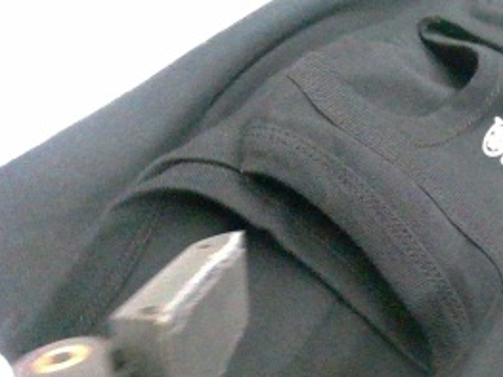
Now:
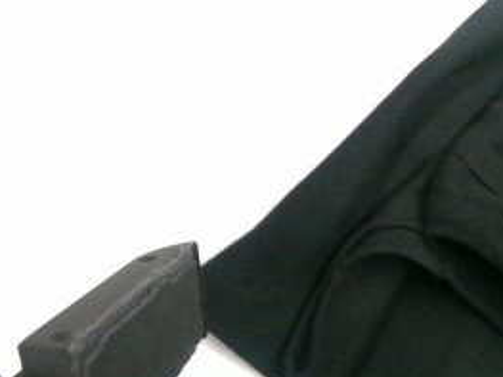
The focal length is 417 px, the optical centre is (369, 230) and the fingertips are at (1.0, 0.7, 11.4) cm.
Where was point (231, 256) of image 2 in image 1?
out of view
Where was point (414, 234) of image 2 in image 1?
[226, 171]
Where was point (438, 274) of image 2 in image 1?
[256, 222]
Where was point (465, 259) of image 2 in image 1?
[294, 206]
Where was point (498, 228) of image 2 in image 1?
[325, 163]
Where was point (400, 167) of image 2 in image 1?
[230, 97]
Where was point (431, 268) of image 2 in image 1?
[244, 214]
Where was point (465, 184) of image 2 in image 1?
[294, 111]
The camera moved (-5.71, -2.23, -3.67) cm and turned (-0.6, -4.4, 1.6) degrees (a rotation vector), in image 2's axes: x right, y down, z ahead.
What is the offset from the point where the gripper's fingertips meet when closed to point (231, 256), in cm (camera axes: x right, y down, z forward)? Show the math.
In image 1: out of view, so can't triangulate
Estimated depth ≈ 18.3 cm
Right of the camera = (x - centre x) * depth / focal length = (231 - 369) * 18.3 / 417 = -6.1 cm
Down from the camera = (y - centre y) * depth / focal length = (256 - 230) * 18.3 / 417 = 1.1 cm
From the fingertips = (right, down, depth) - fingertips = (-6.1, 1.1, 18.3) - (1.0, 0.7, 11.4) = (-7.1, 0.4, 6.9) cm
If I closed now, would that point be between the fingertips? no
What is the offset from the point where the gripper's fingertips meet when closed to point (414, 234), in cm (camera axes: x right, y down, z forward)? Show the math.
In image 1: (226, 171)
Lens distortion: small
Corrected for the turn = (226, 171) rotated by (0.6, 4.4, -1.6) degrees = (259, 171)
Parallax in x = 259 - 414 = -155 px
Pixels from centre = 259 - 369 = -110 px
Depth = (focal length * move right - pixels from centre * move ahead) / parallax = (417 * (-5.71) - (-110) * (-3.67)) / (-155) = (-2381.07 - 403.7) / (-155) = -2784.77 / (-155) = 18.0 cm
Right of the camera = (x - centre x) * depth / focal length = (414 - 369) * 18.0 / 417 = 1.9 cm
Down from the camera = (y - centre y) * depth / focal length = (234 - 230) * 18.0 / 417 = 0.2 cm
From the fingertips = (right, down, depth) - fingertips = (1.9, 0.2, 18.0) - (1.0, 0.7, 11.4) = (0.9, -0.5, 6.6) cm
If I closed now, would that point be between the fingertips? no
